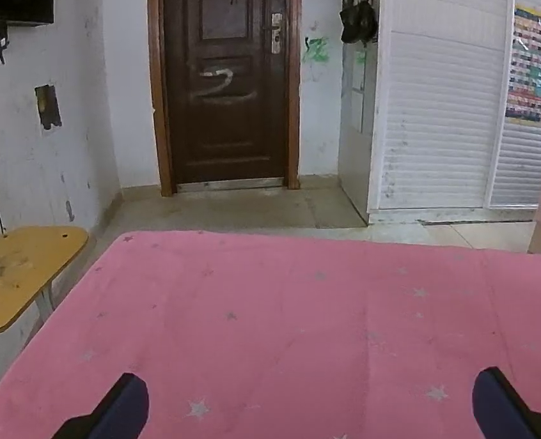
<question>I'd like to know which is nearer the camera: the dark brown panelled door seen at [224, 42] or the spot at [282, 324]. Answer in JSON.</question>
<answer>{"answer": "spot at [282, 324]"}</answer>
<question>Camera-to-spot at [295, 53] range? (in meters) Answer in JSON.</question>
<answer>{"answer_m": 2.24}</answer>
<question>Quick one: depth of the spot at [121, 82]? (in meters) Answer in JSON.</question>
<answer>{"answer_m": 2.22}</answer>
